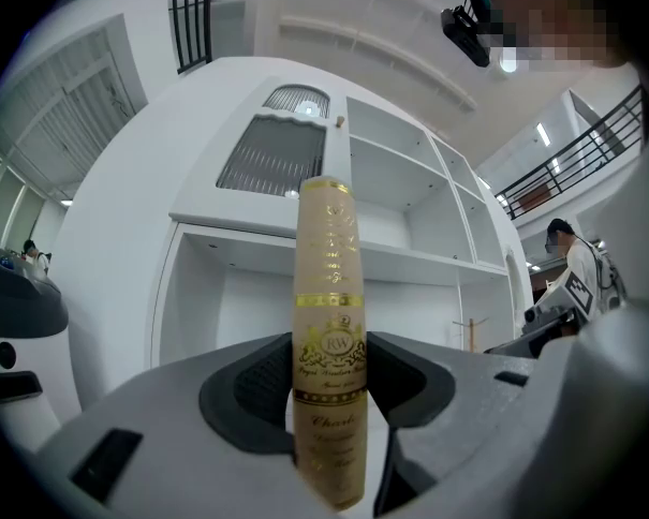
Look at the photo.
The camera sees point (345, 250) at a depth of 0.091 metres.
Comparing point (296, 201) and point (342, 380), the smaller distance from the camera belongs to point (342, 380).
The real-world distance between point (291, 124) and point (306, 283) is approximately 0.413 metres.
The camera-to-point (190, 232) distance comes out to 0.203 metres.
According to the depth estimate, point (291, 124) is 0.316 metres from the camera.
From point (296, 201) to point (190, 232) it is 0.173 metres.
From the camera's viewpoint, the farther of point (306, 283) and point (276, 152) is point (276, 152).
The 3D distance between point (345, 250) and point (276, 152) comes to 0.297 metres.
